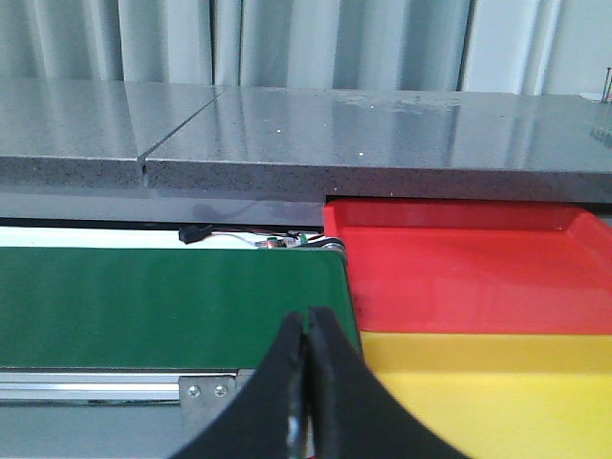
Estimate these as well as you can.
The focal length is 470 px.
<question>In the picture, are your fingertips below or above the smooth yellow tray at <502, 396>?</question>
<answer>above</answer>
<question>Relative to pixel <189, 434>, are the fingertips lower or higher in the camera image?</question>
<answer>higher</answer>
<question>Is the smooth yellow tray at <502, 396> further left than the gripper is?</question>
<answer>no</answer>
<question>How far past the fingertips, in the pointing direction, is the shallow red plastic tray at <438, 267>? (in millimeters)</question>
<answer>372 mm</answer>
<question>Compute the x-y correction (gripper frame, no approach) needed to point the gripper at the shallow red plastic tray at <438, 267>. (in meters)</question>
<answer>right by 0.143 m, then down by 0.162 m</answer>
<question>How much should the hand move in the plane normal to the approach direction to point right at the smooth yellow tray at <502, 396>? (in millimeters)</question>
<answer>right by 144 mm, then down by 178 mm</answer>
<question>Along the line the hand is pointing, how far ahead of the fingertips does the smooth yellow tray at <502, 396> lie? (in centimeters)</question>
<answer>18.9 cm</answer>
